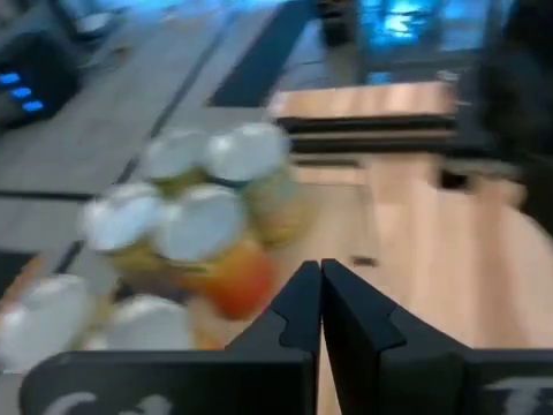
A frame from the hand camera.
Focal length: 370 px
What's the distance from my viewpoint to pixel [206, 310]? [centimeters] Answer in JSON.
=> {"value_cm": 32.2}
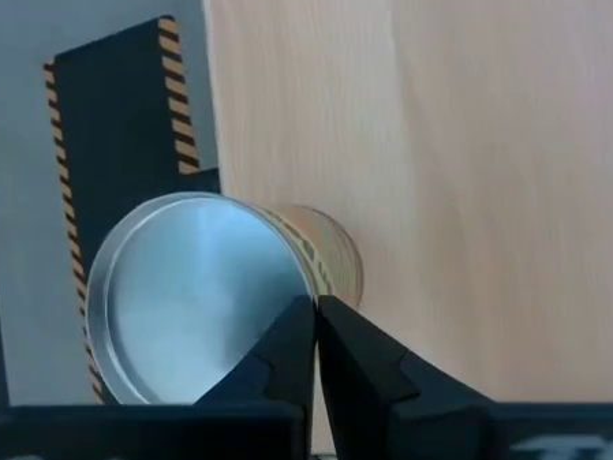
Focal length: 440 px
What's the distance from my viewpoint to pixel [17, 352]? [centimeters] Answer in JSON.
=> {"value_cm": 145.4}
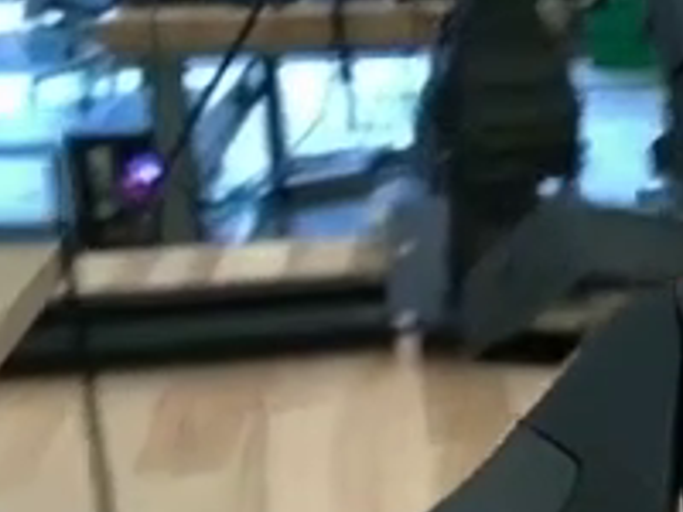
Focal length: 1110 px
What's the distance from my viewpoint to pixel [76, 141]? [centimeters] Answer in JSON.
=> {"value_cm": 251.1}
